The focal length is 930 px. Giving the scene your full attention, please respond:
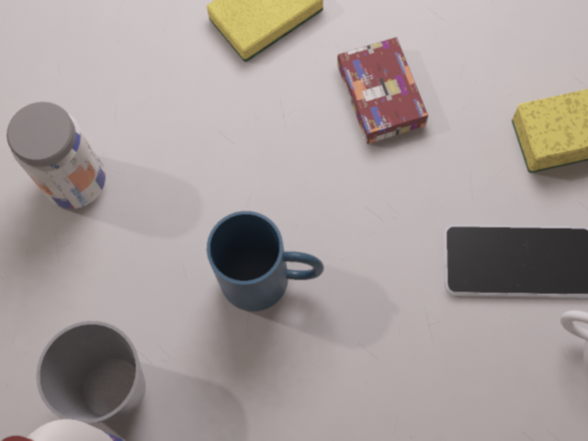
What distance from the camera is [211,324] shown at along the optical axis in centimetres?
93.1

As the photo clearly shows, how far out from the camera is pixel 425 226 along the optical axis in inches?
37.63

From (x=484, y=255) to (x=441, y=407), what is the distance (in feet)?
0.519

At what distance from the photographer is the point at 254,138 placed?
994 mm

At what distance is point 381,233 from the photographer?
0.955m

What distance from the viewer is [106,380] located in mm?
914

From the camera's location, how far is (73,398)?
0.879m

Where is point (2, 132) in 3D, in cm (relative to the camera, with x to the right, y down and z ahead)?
(-31.1, -9.4, 100.6)

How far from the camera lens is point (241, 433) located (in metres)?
0.897

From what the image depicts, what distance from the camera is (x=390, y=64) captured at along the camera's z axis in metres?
0.985

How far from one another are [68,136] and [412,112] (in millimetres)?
349

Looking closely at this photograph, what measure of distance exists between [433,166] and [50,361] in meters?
0.430

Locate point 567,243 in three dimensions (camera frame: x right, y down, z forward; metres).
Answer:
(0.277, 0.024, 0.936)

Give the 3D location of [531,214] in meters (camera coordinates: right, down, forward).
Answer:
(0.246, -0.006, 0.956)

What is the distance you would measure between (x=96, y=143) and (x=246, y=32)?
0.656ft

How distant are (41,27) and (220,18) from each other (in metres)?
0.204

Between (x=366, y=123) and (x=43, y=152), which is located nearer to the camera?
(x=43, y=152)

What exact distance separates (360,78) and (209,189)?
0.198 metres

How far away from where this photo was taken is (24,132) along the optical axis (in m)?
0.863

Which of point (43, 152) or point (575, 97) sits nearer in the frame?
point (43, 152)
